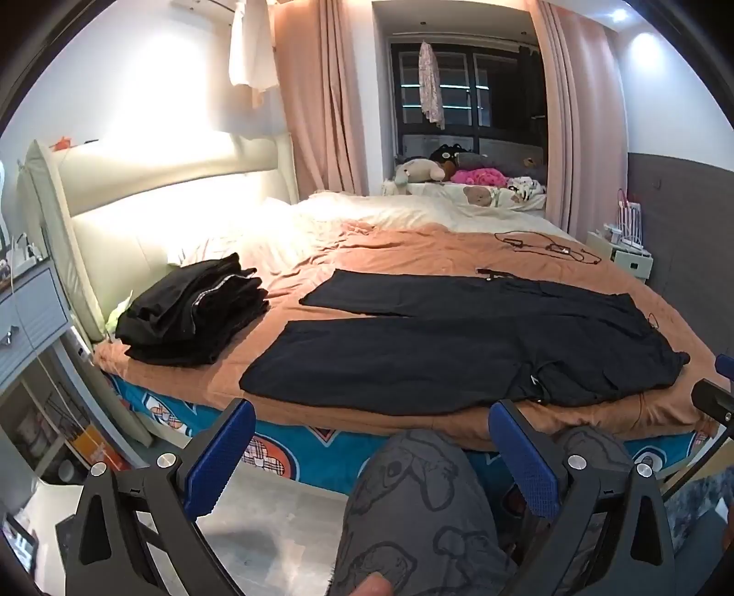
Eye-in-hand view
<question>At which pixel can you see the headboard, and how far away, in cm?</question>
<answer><152, 206>, 78.0 centimetres</answer>
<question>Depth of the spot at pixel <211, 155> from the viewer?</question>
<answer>107.5 centimetres</answer>
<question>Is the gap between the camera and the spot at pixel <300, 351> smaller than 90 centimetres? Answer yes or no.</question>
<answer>Yes</answer>
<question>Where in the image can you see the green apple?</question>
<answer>Green apple not visible</answer>
